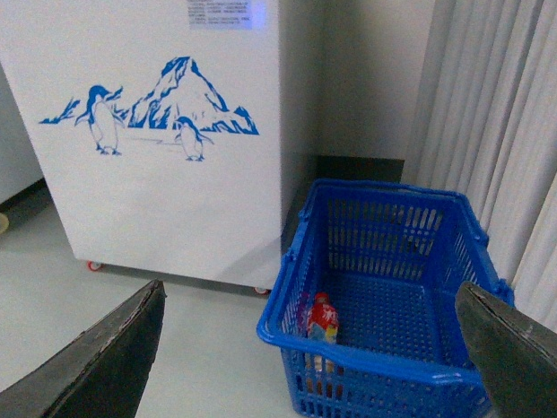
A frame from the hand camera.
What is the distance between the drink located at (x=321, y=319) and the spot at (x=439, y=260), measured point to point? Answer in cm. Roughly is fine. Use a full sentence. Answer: A string stretched from the drink located at (x=321, y=319) to the spot at (x=439, y=260) would measure 27 centimetres.
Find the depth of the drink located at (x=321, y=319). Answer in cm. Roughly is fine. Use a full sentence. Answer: The drink located at (x=321, y=319) appears at a camera distance of 66 centimetres.
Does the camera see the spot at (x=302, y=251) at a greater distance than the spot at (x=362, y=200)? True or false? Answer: False.
